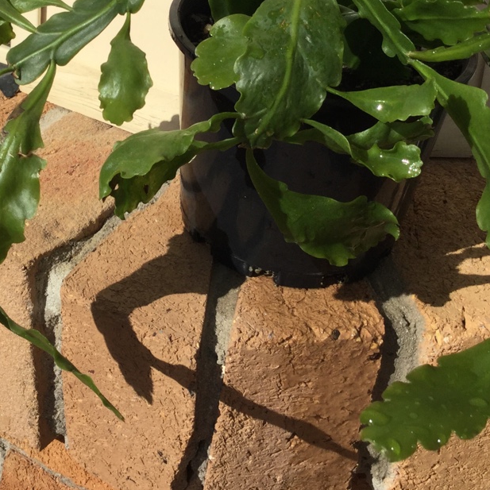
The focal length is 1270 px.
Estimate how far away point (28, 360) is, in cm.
64.2
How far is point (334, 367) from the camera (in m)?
0.584
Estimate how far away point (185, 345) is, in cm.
58.4
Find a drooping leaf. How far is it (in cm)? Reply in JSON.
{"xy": [107, 3], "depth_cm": 52.0}
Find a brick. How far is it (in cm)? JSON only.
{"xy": [17, 287], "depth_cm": 62.5}
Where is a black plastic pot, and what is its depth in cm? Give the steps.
Pixel: (296, 166)
Opposite edges: (170, 12), (357, 277)
Span in the image = sqrt((357 - 170)**2 + (277 - 12)**2) = 324 px
Real span ~ 14.9 cm
Distance from the camera = focal length * real span / span in the image = 1270 * 14.9 / 324 = 58.4 cm
